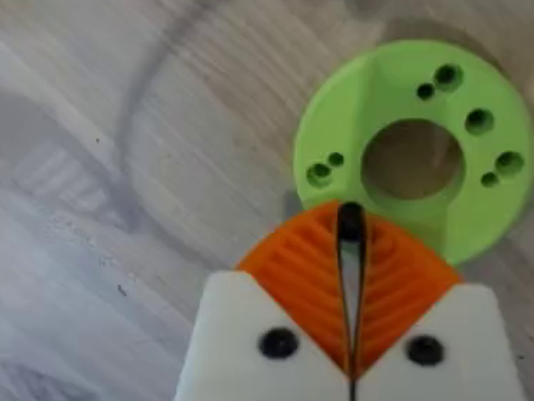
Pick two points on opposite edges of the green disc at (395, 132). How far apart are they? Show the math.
Actual size ≈ 8.5 cm
Endpoints: (310, 100), (530, 183)
Size in pixels = √((530 - 310)² + (183 - 100)²) = 235 px
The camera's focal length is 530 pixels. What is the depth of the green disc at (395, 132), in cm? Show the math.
Distance from the camera = focal length · actual size / size in pixels = 530 · 8.5 / 235 = 19.2 cm
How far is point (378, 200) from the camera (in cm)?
20.8
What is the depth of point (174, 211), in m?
0.23
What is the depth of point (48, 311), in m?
0.26
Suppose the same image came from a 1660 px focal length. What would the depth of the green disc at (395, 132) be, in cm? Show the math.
Distance from the camera = focal length · actual size / size in pixels = 1660 · 8.5 / 235 = 60.0 cm
